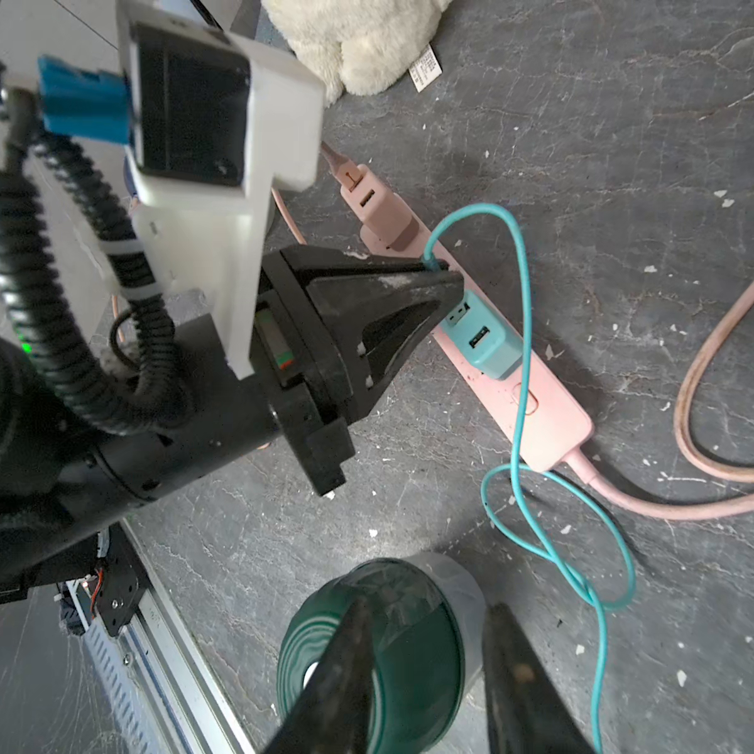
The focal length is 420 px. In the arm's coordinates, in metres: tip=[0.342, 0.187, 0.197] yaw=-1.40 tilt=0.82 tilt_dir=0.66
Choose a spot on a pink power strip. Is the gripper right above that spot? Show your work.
Pink power strip: at (557, 433)
Going straight down, the gripper lands at: (435, 618)
Error right in the picture ≈ 0.000 m
Error up in the picture ≈ 0.057 m
Picture right, in the arm's axes = (cos(yaw), sin(yaw)) = (cos(-1.40), sin(-1.40)) = (0.170, -0.985)
Picture up, in the arm's axes = (-sin(yaw), cos(yaw)) = (0.985, 0.170)
Move = error right × picture right + error up × picture up = 0.000 × (0.170, -0.985) + 0.057 × (0.985, 0.170) = (0.056, 0.010) m
Target = tip + move = (0.342, 0.187) + (0.056, 0.010) = (0.398, 0.197) m
Length of the move = √(0.056² + 0.010²) = 0.057 m
Lined up (within 0.02 m)? 0.057 ≥ 0.02, so no
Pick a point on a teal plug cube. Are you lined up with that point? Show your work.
Teal plug cube: at (477, 328)
Going straight down, the gripper lands at: (435, 618)
Error right in the picture ≈ -0.030 m, after correcting for the viewing angle (in raw pixels, the point is right of the landing spot)
Error up in the picture ≈ 0.106 m
Picture right, in the arm's axes = (cos(yaw), sin(yaw)) = (cos(-1.40), sin(-1.40)) = (0.170, -0.985)
Picture up, in the arm's axes = (-sin(yaw), cos(yaw)) = (0.985, 0.170)
Move = error right × picture right + error up × picture up = -0.030 × (0.170, -0.985) + 0.106 × (0.985, 0.170) = (0.099, 0.048) m
Target = tip + move = (0.342, 0.187) + (0.099, 0.048) = (0.441, 0.235) m
Length of the move = √(0.099² + 0.048²) = 0.110 m
Lined up (within 0.02 m)? 0.110 ≥ 0.02, so no
